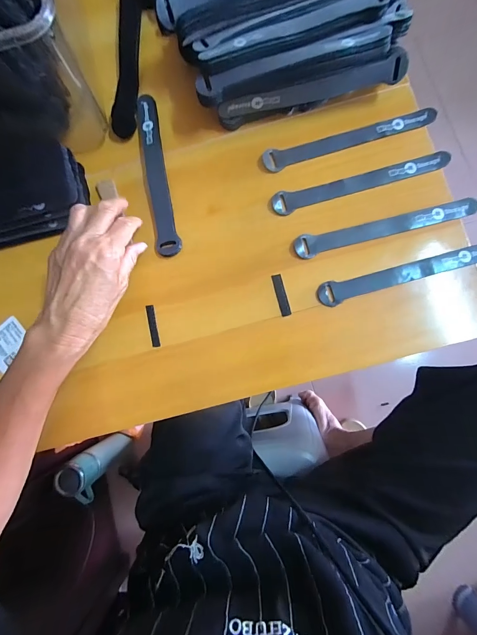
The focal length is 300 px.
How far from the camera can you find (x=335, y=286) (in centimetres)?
32.4

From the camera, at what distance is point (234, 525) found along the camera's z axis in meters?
0.318

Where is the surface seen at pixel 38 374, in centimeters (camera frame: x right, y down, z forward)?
(-16.8, 4.8, 25.0)

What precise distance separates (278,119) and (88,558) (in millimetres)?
918

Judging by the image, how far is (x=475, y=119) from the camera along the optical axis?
1.079m

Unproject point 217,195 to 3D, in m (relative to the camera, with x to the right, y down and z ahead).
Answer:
(-0.024, -0.142, 0.347)

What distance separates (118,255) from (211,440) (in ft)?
0.896

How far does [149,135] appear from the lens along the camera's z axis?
35.2 centimetres

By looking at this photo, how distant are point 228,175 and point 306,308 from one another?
18.0 centimetres

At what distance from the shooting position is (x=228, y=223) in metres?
0.343

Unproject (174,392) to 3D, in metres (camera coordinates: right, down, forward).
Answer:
(-0.070, 0.082, 0.327)

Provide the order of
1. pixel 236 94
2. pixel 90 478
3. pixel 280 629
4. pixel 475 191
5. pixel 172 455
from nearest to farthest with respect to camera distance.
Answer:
pixel 280 629 < pixel 236 94 < pixel 172 455 < pixel 90 478 < pixel 475 191

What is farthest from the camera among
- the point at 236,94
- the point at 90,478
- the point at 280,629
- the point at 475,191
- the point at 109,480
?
the point at 475,191

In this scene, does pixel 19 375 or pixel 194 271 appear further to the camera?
pixel 194 271

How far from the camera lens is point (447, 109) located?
44.51 inches

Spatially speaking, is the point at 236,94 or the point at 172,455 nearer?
the point at 236,94

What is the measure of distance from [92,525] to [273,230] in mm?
769

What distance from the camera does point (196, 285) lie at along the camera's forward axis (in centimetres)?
33.9

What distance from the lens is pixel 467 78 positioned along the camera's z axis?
3.421 feet

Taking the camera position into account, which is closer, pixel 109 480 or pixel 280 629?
pixel 280 629

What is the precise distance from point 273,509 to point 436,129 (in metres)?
1.476

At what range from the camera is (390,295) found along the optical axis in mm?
325

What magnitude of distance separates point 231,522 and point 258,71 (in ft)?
1.550
